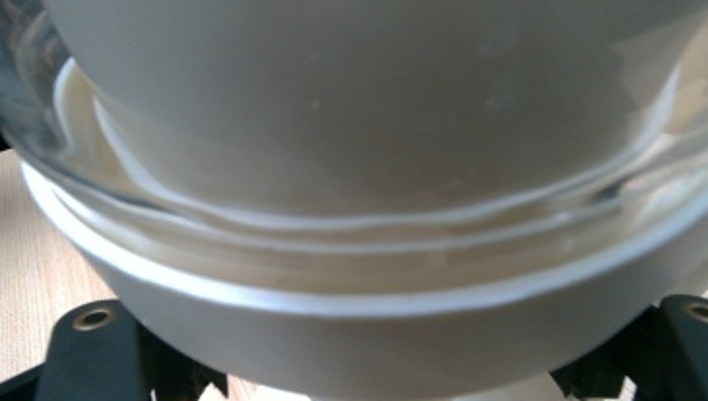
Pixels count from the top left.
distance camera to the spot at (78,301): 25 centimetres
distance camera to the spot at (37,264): 28 centimetres
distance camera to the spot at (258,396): 20 centimetres
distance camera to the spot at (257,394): 20 centimetres
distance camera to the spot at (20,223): 31 centimetres
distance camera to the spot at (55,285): 26 centimetres
